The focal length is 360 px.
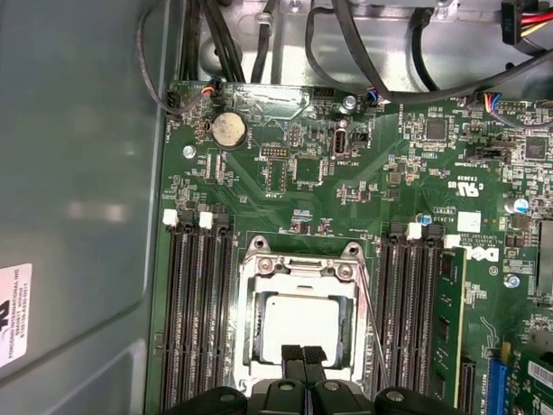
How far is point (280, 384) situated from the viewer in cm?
11.0

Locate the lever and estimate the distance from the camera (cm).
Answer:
(377,337), 20.6 cm

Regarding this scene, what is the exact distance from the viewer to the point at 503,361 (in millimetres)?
198

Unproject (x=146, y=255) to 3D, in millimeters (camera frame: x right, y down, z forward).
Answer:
(-76, 28, 209)

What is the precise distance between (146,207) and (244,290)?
75 mm

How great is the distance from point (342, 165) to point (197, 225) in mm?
93

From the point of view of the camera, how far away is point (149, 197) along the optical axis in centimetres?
21.0

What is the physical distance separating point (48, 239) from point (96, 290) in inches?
1.68

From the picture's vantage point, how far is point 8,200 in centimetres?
10.5

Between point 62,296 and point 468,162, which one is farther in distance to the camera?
point 468,162

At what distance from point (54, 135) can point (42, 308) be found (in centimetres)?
6.0

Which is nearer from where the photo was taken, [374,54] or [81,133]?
[81,133]

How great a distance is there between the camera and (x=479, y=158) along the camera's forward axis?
20.5 cm

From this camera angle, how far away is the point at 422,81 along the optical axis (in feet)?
0.717

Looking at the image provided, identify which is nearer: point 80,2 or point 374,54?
point 80,2

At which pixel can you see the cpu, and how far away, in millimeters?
(299, 326), 203 millimeters

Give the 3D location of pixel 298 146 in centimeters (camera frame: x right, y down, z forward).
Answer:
(1.3, -3.7, 21.4)

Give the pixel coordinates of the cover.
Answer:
(302, 269)

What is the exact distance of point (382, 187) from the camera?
212mm

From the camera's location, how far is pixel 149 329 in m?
0.217
